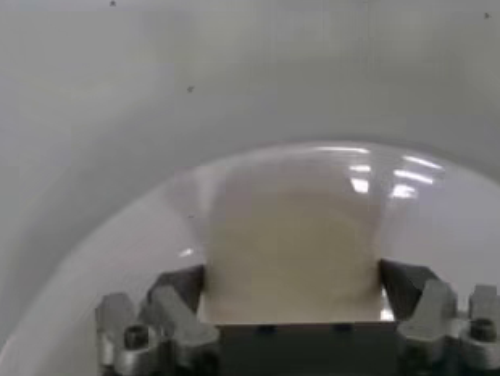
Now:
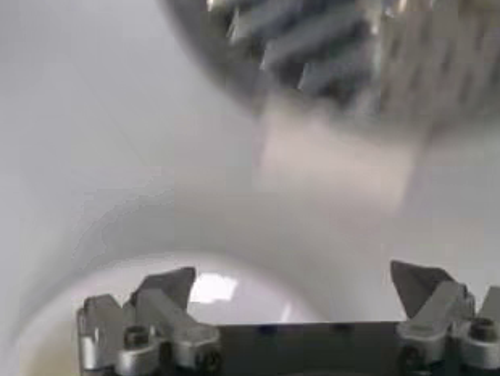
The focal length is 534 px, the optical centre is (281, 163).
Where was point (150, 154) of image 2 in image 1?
[148, 6]
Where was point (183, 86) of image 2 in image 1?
out of view
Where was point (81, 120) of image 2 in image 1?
out of view
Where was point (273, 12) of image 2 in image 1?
out of view
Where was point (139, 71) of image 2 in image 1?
out of view
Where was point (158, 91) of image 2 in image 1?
out of view
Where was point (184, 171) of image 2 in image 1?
[212, 19]
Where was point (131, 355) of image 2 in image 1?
on the gripper
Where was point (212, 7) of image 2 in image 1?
out of view
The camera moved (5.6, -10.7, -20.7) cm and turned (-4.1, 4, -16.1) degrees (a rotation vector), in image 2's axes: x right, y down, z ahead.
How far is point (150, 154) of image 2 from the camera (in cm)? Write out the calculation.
Same point in image 1: (148, 6)
Lens distortion: small
Without the rotation = (148, 6) rotated by (4.1, -4, 16.1) degrees = (161, -77)
Shift in y = -77 - 154 = -231 px
Pixels from centre = -77 - 163 = -240 px
Depth = (focal length * move down - pixels from centre * move ahead) / shift = (534 * (-10.7) - (-240) * (-20.7)) / (-231) = (-5713.8 - 4968) / (-231) = -10681.8 / (-231) = 46.2 cm
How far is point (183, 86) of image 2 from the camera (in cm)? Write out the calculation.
Same point in image 1: out of view, so can't triangulate
Depth ~ 46.5 cm
